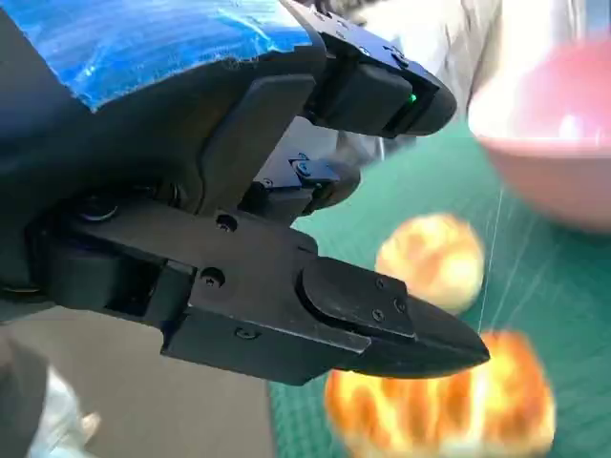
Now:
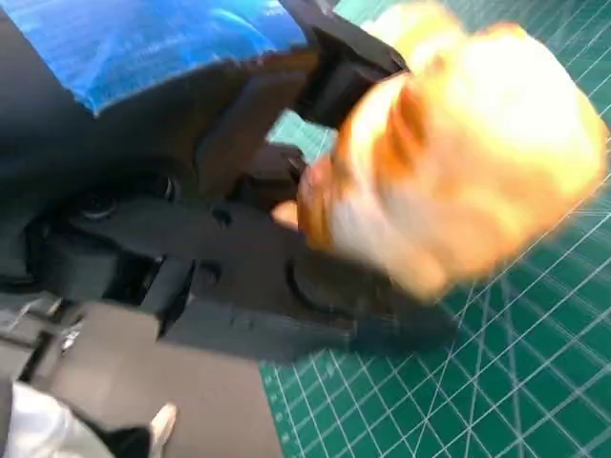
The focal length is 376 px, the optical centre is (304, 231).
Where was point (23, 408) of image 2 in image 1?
[53, 387]
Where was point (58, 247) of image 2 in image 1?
on the gripper
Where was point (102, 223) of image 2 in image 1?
on the gripper
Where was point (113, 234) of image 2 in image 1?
on the gripper
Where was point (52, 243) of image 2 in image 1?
on the gripper
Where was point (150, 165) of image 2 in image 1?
on the gripper
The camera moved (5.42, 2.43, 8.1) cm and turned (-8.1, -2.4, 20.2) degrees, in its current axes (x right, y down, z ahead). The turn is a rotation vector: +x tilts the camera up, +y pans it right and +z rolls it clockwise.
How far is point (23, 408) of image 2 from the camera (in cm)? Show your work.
Same point in image 1: (53, 387)
Lens distortion: small
With the camera's turn undone = (53, 387) rotated by (8.1, 2.4, -20.2) degrees = (143, 393)
Shift in x = 143 - 23 = 120 px
Pixels from centre = 143 - 304 = -161 px
Depth = (focal length · move right - pixels from centre · move ahead) / shift = (376 · 5.42 - (-161) · 8.1) / 120 = (2037.92 - (-1304.1)) / 120 = 3342.02 / 120 = 27.9 cm
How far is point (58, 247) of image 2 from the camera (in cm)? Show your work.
Same point in image 1: it moves with the camera, so can't triangulate
Depth ≈ 5.6 cm
